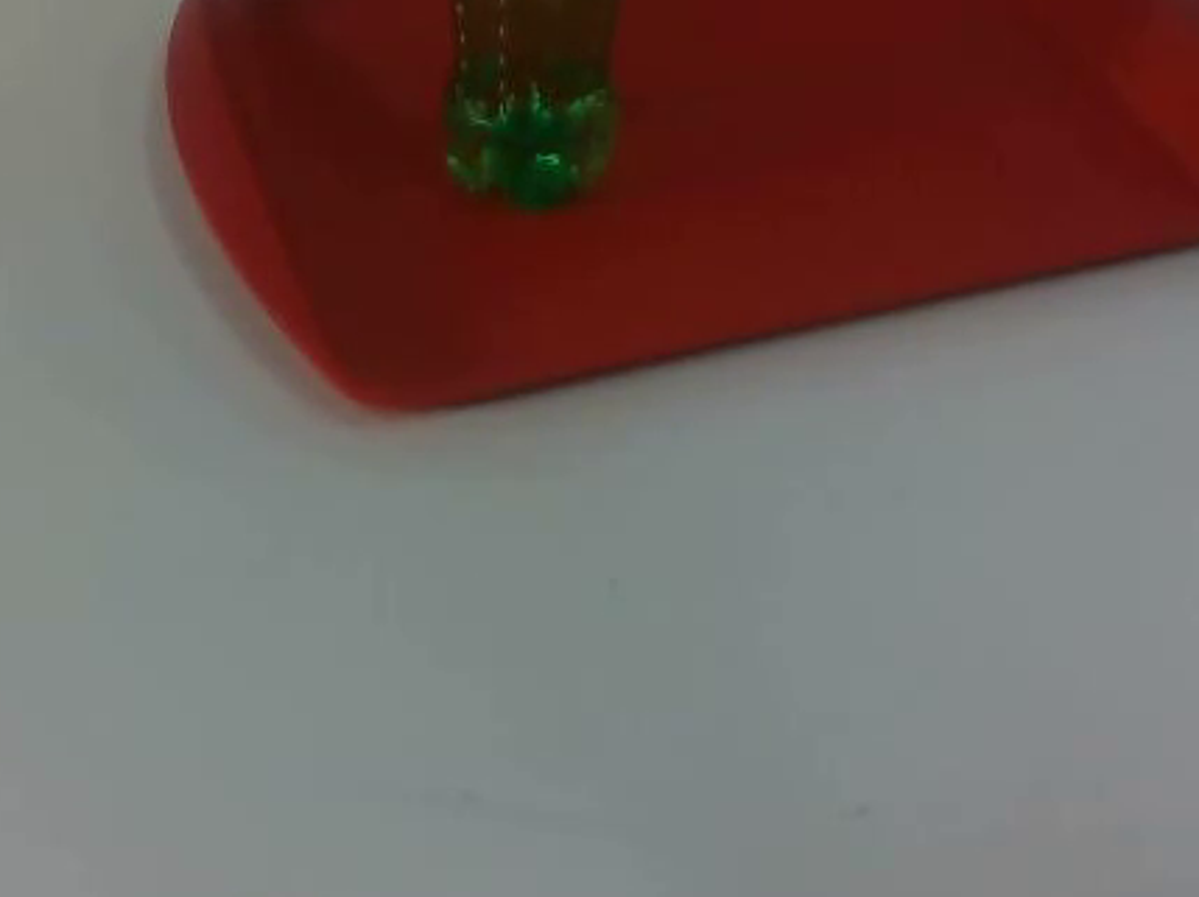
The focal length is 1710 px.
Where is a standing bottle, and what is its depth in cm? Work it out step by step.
Position in the image: (532, 32)
Opposite edges: (454, 36), (613, 36)
Size in the image = 613 - 454 = 159 px
Physical size ≈ 5.3 cm
Depth = focal length × physical size / size in the image = 1710 × 5.3 / 159 = 57.0 cm
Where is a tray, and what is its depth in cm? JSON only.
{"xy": [806, 230], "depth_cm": 60.6}
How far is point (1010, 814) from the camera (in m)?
0.456
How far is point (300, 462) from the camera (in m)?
0.544
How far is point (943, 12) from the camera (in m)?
0.692
